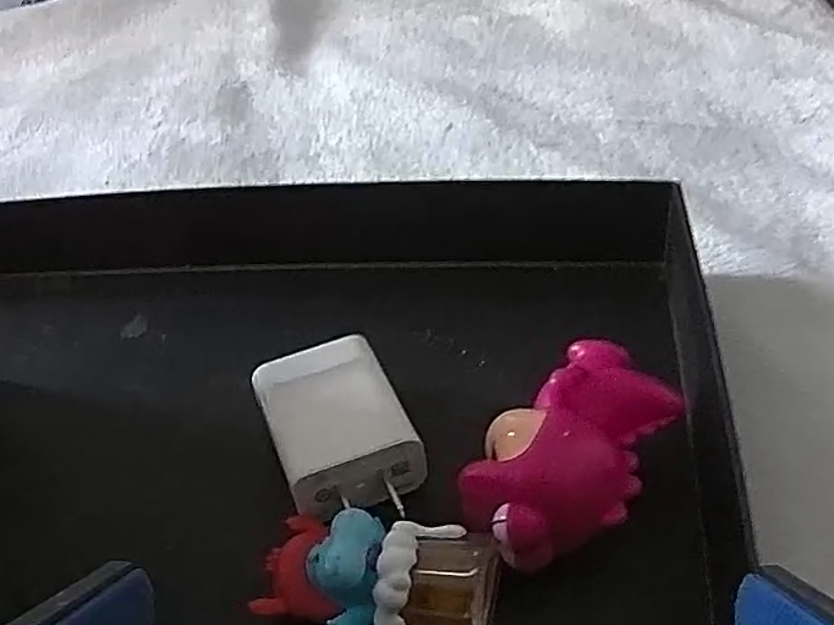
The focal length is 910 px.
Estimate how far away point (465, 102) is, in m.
0.42
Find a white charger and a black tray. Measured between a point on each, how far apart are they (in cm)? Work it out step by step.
White charger: pixel (339, 418), depth ~ 23.1 cm
Black tray: pixel (709, 403), depth ~ 22.4 cm
Offset across the image ~ 9.4 cm
Depth offset = 23.1 - 22.4 = 0.7 cm
Straight-line distance = sqrt(offset across the image**2 + depth offset**2) = sqrt(9.4**2 + 0.7**2) = 9.4 cm
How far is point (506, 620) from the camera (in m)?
0.20
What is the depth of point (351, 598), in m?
0.20
